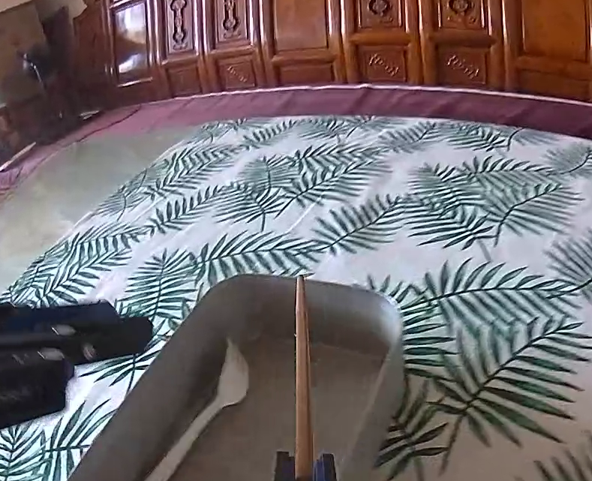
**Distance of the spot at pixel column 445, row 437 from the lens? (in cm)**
22.3 cm.

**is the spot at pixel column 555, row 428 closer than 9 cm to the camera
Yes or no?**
No.

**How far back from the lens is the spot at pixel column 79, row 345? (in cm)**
14.8 cm.

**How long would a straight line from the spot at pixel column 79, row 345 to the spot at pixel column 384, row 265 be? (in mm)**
256 mm.

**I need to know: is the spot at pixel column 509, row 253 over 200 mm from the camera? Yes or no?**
Yes.

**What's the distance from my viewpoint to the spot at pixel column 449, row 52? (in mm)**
1126 mm.

